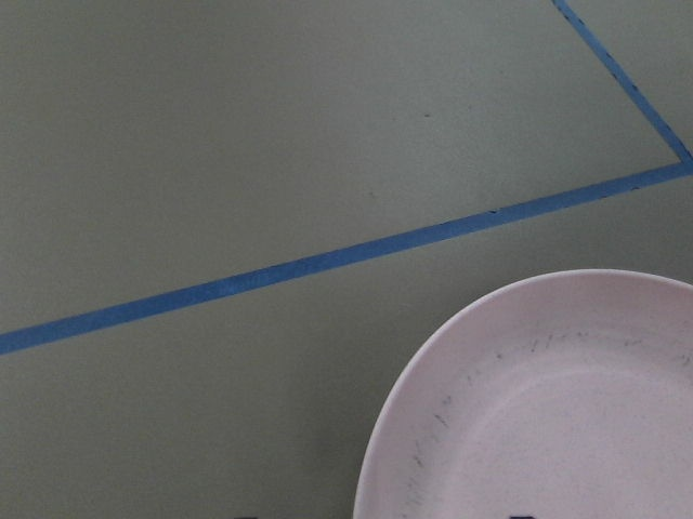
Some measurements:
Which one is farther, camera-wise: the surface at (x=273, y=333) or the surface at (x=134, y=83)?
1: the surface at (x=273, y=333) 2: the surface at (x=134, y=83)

2

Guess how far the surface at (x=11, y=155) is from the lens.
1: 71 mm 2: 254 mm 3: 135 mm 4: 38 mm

2

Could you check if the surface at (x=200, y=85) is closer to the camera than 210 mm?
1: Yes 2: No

2

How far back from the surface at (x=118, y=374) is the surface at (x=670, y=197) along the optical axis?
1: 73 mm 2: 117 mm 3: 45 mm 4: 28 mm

1

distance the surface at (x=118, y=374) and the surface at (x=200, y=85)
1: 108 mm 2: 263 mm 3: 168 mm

3

